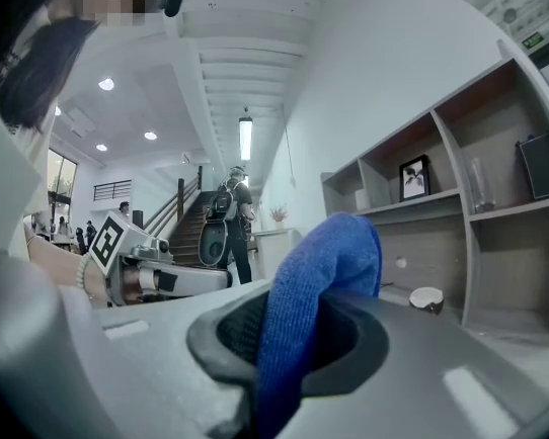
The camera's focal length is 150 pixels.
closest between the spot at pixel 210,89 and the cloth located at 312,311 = the cloth located at 312,311
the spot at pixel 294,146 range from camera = 67.2 inches
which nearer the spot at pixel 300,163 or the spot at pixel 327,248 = the spot at pixel 327,248
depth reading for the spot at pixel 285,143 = 81.5 inches
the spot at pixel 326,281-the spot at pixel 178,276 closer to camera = the spot at pixel 326,281
